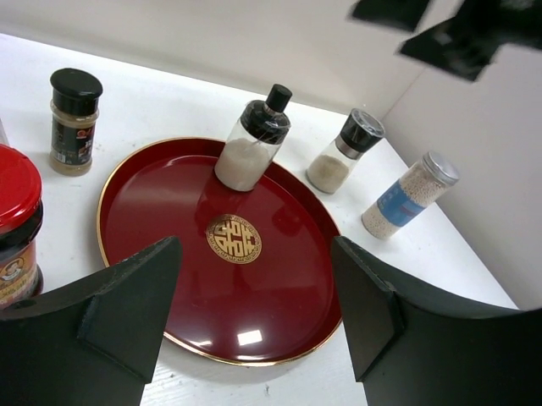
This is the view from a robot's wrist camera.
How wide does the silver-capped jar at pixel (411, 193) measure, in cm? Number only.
5.7

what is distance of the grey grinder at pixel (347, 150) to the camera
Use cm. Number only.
49.6

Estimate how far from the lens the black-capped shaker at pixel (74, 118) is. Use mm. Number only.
302

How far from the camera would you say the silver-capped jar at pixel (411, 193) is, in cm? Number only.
47.4

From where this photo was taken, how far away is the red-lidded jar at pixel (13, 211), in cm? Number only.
16.2

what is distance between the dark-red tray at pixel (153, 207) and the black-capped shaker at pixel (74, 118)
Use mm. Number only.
118

